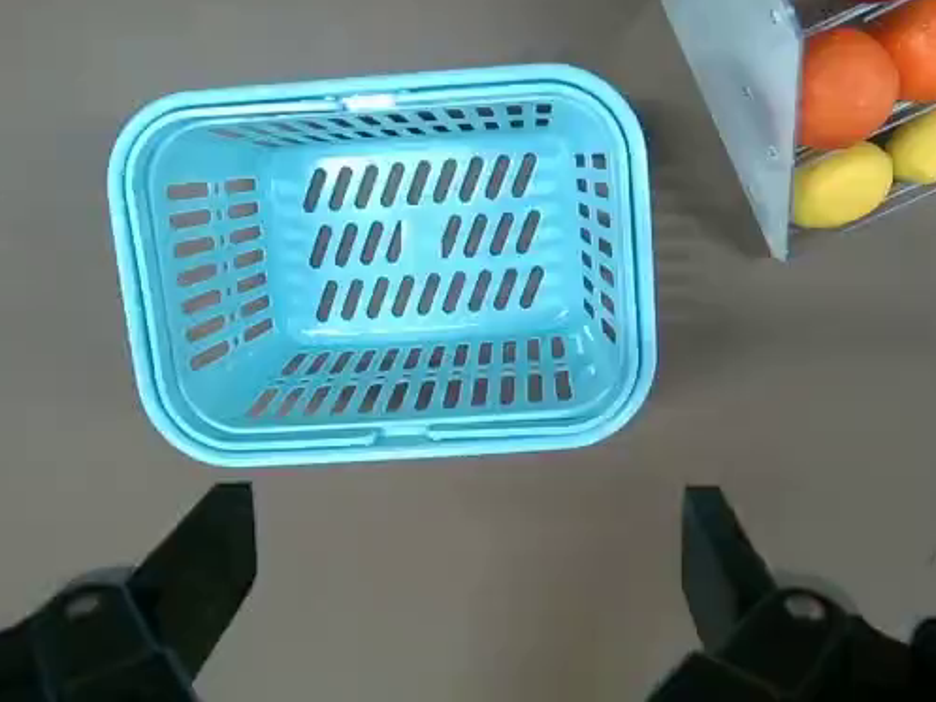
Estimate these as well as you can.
Question: need width of the light blue basket
I need it in cm. Round it. Write numbers in words.
Answer: Thirty-two centimetres

Question: Distance of the light blue basket from the lens (cm)? Round it. Write numbers in words.
Answer: Forty-three centimetres

